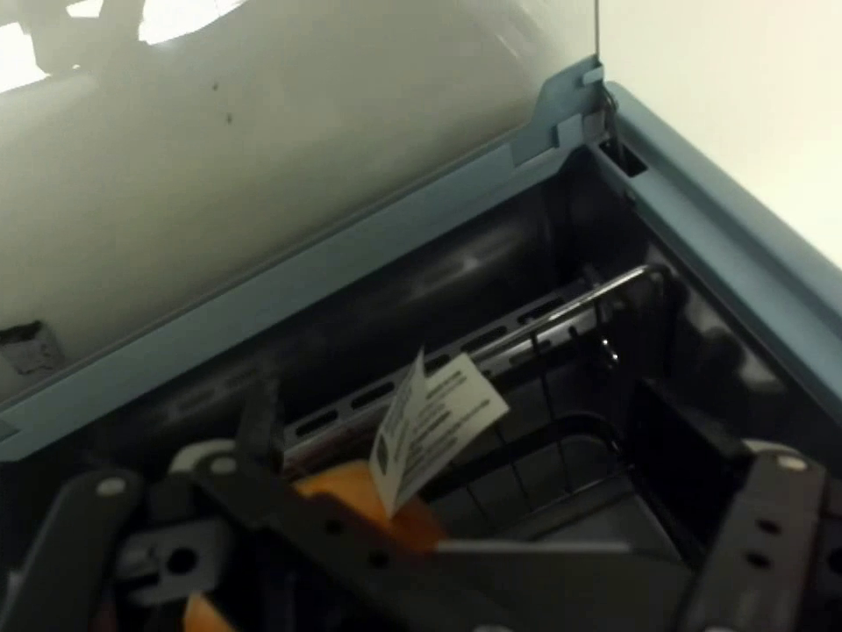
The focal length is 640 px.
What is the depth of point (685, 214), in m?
0.180
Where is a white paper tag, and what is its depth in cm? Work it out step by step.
Position in the image: (436, 430)
Endpoints: (368, 467), (478, 368)
Size in pixels = sqrt((478 - 368)**2 + (467 - 368)**2) = 148 px
Actual size ~ 4.1 cm
Distance = focal length * actual size / size in pixels = 640 * 4.1 / 148 = 17.7 cm
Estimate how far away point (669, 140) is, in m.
0.186
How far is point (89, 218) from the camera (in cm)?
21.4
